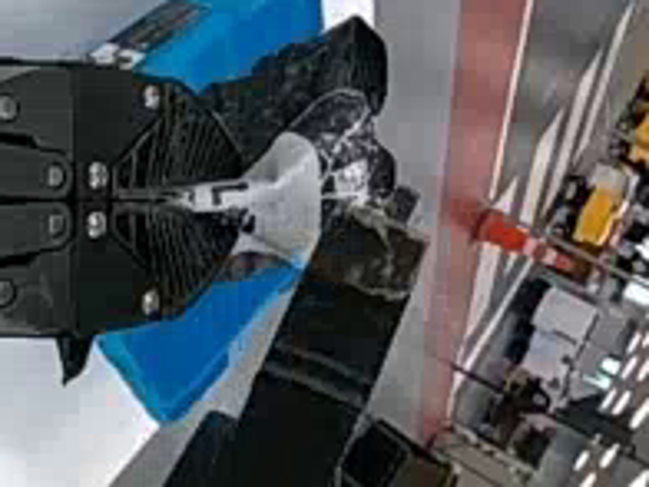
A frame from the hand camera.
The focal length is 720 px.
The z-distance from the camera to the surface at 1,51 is 41 centimeters.
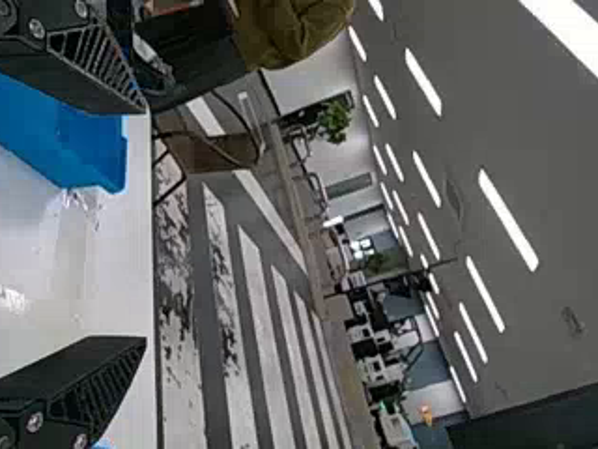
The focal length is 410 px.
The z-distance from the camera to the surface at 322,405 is 495 centimeters.
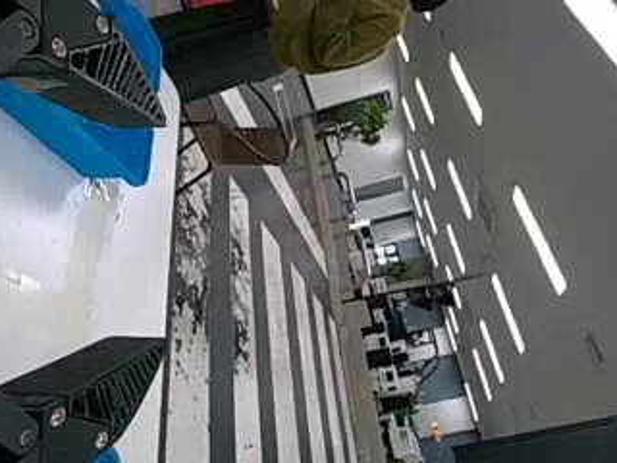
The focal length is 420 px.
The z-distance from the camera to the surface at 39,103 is 43 centimeters.
